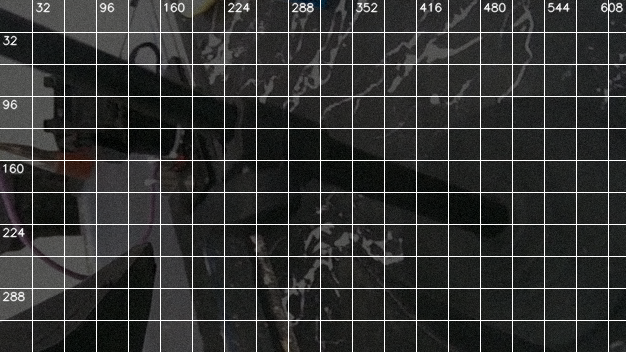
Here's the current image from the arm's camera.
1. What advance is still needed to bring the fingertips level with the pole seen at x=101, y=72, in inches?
Roughly 1.3 in.
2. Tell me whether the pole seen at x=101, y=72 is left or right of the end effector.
Left.
